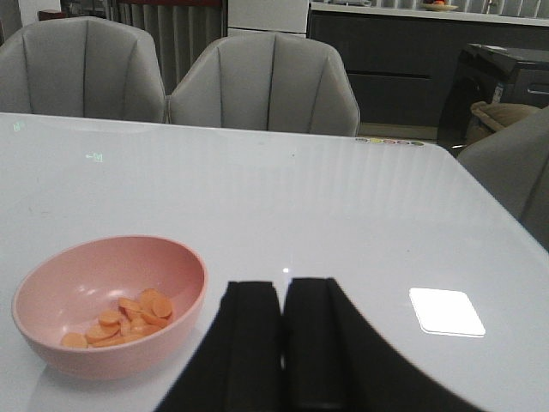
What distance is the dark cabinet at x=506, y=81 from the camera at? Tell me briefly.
It's about 159cm away.
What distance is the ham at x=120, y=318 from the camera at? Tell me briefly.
It's about 35cm away.
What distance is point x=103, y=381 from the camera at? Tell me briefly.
It's about 30cm away.
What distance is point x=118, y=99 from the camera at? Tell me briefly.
It's about 112cm away.
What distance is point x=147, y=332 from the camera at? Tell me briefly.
It's about 33cm away.
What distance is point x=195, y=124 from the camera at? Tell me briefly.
It's about 107cm away.
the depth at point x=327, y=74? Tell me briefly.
Looks like 106cm.
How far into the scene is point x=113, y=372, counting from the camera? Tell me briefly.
Close to 27cm.
